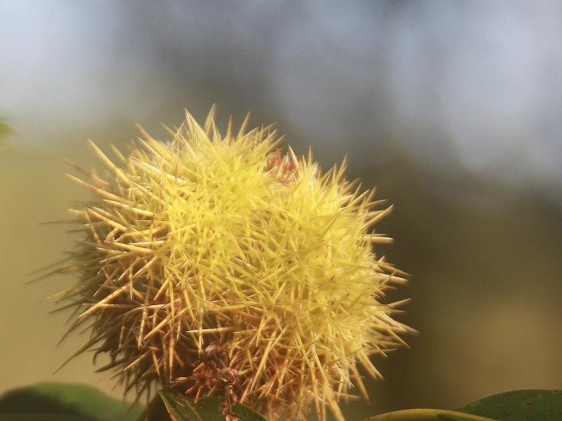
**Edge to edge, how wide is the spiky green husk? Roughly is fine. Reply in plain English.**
From the image, the width of the spiky green husk is estimated at 6 centimetres.

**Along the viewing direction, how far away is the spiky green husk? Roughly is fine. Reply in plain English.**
The z-distance from the camera to the spiky green husk is 11 centimetres.

